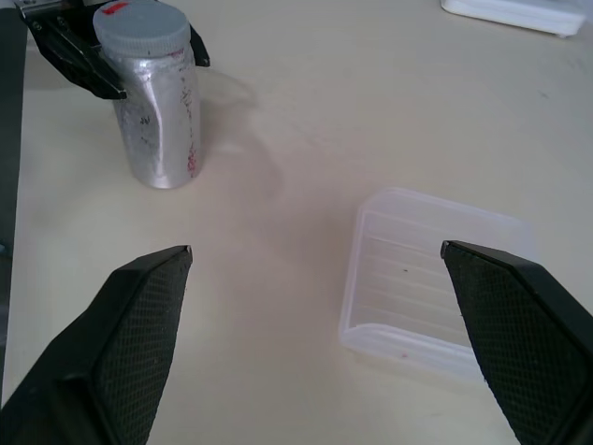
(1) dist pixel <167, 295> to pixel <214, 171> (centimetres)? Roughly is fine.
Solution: 22 centimeters
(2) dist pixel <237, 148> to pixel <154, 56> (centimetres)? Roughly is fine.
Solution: 12 centimeters
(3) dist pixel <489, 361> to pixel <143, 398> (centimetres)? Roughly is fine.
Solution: 7 centimeters
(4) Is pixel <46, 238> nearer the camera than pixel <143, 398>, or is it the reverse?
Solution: pixel <143, 398>
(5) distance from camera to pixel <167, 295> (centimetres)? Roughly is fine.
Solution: 8 centimeters
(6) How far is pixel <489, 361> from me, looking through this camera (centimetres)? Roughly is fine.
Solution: 8 centimeters
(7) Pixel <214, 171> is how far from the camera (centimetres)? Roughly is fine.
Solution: 29 centimeters
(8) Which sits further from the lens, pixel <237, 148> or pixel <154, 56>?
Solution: pixel <237, 148>
